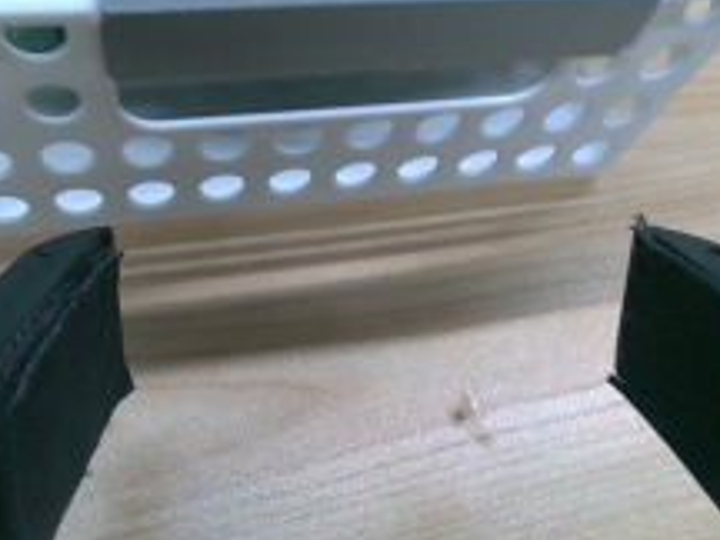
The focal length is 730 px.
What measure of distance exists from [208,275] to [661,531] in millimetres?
103

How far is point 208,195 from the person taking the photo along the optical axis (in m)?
0.147

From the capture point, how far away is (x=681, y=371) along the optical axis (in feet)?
0.303

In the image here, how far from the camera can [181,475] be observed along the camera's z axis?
5.28 inches

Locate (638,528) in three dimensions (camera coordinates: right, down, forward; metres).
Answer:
(0.053, 0.049, 0.146)

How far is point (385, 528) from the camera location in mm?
137

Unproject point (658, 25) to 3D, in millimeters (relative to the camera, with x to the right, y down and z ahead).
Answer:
(51, -42, 127)

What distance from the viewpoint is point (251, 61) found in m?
0.100

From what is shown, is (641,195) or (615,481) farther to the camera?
(641,195)

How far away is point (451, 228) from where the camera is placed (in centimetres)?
17.3

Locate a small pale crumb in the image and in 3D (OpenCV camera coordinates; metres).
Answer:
(461, 411), at (0.020, 0.029, 0.151)

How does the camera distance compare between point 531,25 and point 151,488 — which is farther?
point 151,488

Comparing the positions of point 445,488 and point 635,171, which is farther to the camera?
point 635,171

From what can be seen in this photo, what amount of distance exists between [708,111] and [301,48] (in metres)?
0.153

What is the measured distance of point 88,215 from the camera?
14.3cm

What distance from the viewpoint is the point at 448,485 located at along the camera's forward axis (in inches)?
5.63

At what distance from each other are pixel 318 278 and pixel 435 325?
1.07 inches

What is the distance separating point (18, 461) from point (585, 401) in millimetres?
120
